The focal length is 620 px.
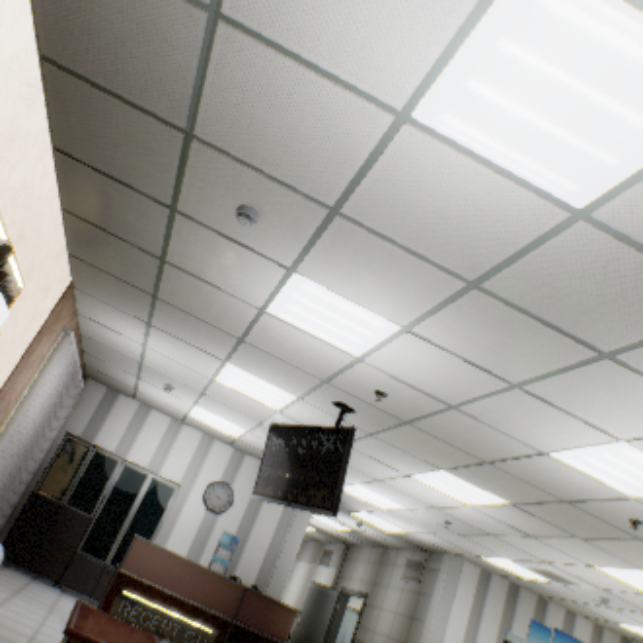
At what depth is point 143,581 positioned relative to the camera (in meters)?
7.91

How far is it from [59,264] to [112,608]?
4379mm

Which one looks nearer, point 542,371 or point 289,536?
point 542,371

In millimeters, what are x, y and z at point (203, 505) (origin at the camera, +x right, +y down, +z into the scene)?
(-2215, 3362, 11700)

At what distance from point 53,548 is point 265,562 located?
374 centimetres

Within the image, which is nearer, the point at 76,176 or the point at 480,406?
the point at 76,176

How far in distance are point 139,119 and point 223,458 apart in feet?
30.2

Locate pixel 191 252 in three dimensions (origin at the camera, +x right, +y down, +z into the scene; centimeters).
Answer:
(-109, -59, 512)

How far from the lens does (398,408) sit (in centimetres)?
656

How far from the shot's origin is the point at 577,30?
224 cm

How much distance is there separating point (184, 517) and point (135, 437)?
1.71 metres

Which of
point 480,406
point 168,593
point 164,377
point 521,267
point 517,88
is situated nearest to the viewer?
point 517,88

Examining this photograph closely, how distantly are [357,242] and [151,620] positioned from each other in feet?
20.1

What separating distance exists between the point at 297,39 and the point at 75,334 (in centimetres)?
706

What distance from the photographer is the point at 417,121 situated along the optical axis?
2.94 metres

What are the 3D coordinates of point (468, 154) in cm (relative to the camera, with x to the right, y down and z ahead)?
(71, -82, 301)

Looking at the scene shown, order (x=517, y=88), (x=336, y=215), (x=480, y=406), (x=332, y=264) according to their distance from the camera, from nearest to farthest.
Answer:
(x=517, y=88), (x=336, y=215), (x=332, y=264), (x=480, y=406)

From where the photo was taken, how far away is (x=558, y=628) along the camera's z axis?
13.2m

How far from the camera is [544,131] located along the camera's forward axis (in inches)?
107

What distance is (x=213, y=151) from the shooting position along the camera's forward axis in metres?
3.73

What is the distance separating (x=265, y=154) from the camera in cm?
358

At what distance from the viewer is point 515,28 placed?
7.61ft
